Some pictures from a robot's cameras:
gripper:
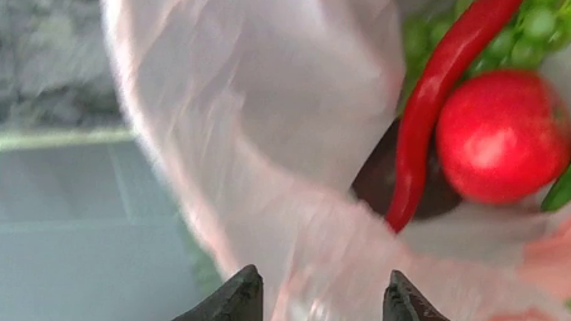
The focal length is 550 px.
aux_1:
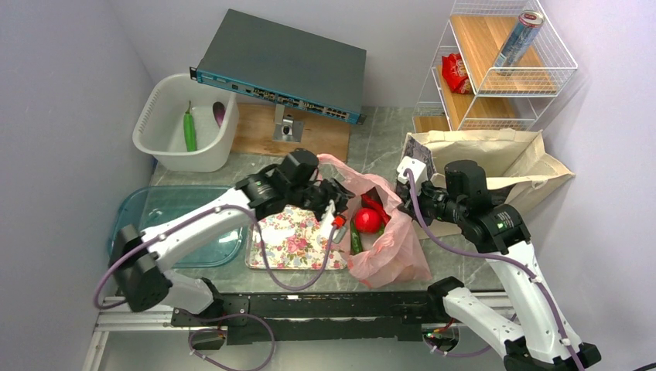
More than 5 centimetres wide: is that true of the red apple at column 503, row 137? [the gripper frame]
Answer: Yes
